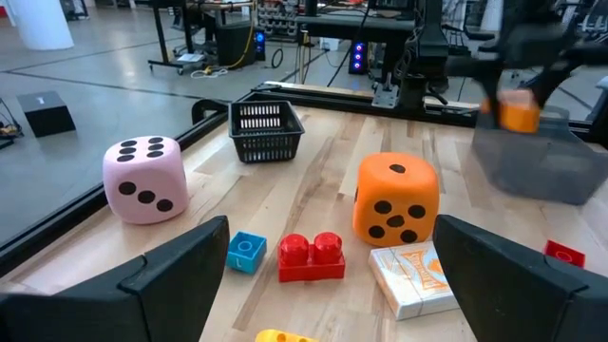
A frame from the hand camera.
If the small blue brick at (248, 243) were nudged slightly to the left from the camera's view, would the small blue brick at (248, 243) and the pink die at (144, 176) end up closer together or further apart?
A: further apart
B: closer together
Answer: B
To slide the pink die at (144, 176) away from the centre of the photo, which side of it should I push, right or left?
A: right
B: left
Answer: A
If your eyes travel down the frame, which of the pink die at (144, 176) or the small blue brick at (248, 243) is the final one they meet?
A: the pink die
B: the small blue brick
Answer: B
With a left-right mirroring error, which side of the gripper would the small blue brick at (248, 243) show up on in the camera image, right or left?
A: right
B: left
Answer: A
